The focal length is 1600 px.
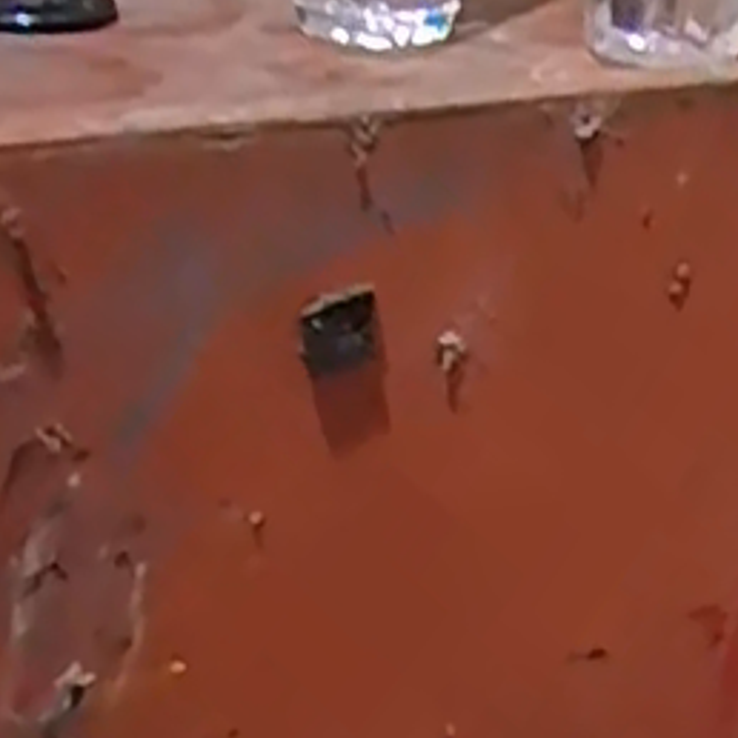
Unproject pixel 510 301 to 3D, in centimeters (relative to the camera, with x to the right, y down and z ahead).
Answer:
(5.0, -2.3, 57.4)

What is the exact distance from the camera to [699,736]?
2.385ft

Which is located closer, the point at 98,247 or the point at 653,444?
the point at 98,247

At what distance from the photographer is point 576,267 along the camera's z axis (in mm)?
579

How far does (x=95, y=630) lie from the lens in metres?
0.554

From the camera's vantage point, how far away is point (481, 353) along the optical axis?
22.77 inches

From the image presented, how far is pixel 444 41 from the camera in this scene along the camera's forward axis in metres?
0.620

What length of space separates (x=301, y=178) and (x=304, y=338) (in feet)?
0.180

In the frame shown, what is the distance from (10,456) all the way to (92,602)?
6.6 centimetres

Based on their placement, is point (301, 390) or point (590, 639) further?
point (590, 639)

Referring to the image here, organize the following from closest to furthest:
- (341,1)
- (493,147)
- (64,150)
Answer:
(64,150) < (493,147) < (341,1)

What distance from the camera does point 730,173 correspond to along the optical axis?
59.2cm

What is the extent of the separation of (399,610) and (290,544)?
6.4cm

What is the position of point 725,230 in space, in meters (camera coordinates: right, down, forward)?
(0.130, -0.050, 0.602)

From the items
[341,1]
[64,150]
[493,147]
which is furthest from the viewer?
[341,1]

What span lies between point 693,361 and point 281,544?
176mm

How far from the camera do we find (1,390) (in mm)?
498

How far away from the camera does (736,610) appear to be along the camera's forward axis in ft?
2.285

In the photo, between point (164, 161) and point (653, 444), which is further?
point (653, 444)

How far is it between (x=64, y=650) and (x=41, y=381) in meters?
0.106

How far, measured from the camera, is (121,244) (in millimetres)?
493

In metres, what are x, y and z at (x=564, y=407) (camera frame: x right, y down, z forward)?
(0.073, 0.015, 0.608)

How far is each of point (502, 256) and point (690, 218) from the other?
0.254ft
